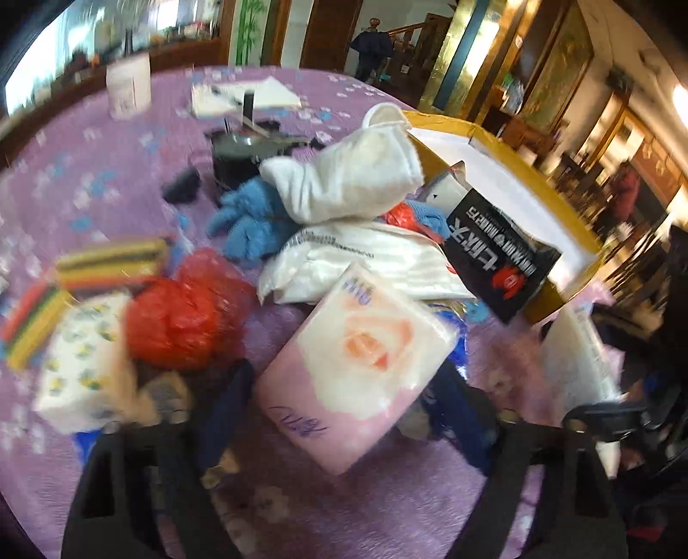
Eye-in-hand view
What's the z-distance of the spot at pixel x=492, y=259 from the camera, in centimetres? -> 16.6
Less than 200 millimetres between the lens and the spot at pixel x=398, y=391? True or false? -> true
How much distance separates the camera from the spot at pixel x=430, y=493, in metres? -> 0.093
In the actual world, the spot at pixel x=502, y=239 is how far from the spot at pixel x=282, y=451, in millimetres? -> 186
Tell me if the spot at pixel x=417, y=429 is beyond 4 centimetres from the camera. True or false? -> true
